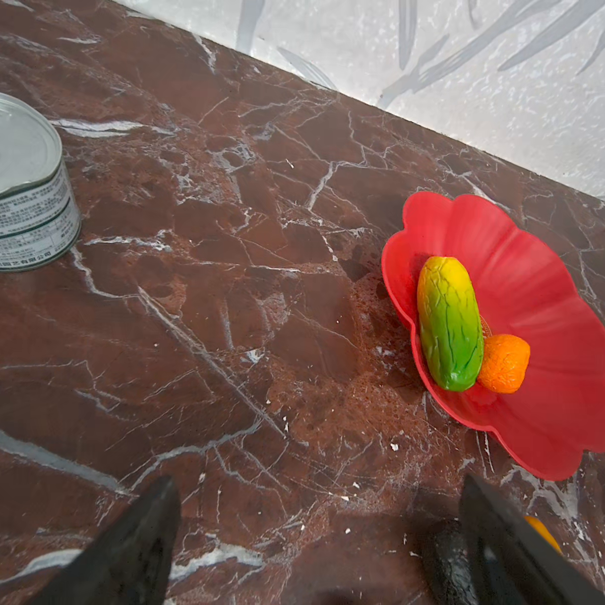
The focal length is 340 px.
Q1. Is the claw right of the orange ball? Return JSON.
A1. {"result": false}

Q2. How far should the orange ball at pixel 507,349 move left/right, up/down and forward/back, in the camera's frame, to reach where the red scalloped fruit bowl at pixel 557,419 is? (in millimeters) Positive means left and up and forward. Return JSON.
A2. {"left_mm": -50, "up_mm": -58, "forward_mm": 11}

